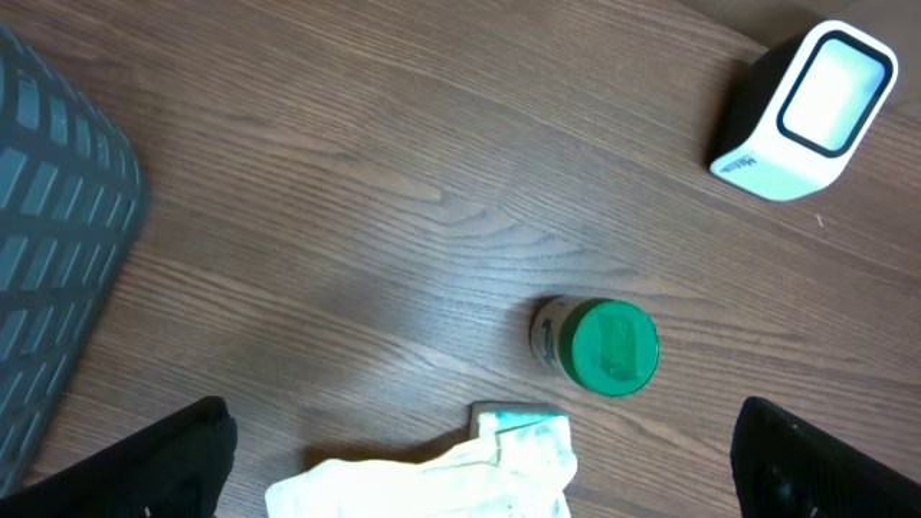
Q: In the gripper frame, how far must I translate up or down so I'm aligned with the grey basket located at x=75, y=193?
A: 0.1 centimetres up.
Q: How far to the side of the end effector does the grey basket lie?
1. 19.1 centimetres right 2. 19.1 centimetres left
A: 2
Q: Could you estimate how far the grey basket is from the camera?
1. 12.6 centimetres 2. 22.9 centimetres
A: 2
